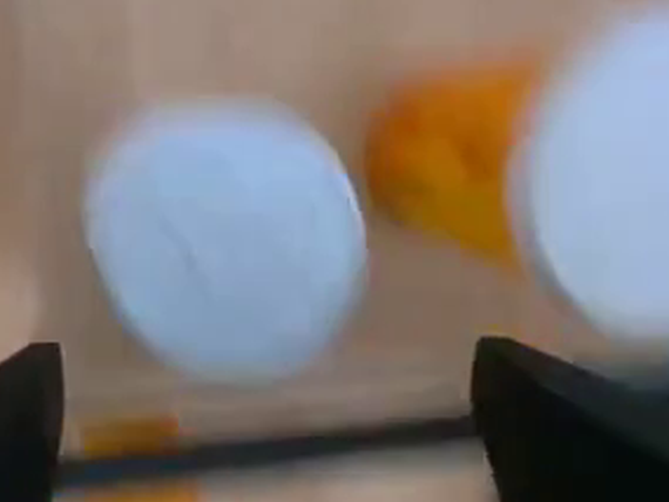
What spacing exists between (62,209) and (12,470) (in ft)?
0.698

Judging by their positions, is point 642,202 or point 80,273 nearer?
point 642,202

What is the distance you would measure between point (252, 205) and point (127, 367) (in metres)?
0.176

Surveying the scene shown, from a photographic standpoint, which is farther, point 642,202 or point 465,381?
point 465,381

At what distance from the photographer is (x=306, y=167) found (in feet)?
0.489

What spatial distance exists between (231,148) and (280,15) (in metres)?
0.171

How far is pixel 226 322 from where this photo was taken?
0.479 feet

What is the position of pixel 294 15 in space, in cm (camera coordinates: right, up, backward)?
(-1.7, 9.2, -30.0)

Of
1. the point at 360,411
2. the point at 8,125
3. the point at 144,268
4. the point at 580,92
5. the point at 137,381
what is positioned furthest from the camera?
the point at 360,411

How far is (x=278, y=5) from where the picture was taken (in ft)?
0.974

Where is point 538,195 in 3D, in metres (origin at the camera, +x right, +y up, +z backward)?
(0.028, 0.008, -0.113)

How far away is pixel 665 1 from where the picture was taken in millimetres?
352

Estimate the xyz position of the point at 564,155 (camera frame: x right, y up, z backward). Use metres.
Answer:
(0.031, 0.013, -0.114)

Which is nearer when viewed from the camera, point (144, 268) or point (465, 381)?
point (144, 268)

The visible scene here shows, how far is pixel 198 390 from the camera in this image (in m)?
0.310

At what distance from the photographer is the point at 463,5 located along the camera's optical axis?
1.059ft

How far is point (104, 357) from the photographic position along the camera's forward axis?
0.294 m

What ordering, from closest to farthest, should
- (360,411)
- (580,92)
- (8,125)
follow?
(580,92)
(8,125)
(360,411)

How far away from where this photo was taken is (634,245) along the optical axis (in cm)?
12.0

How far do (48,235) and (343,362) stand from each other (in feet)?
0.444

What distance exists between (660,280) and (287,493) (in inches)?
9.53

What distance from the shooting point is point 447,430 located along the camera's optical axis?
0.351m

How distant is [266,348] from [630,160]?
71 millimetres
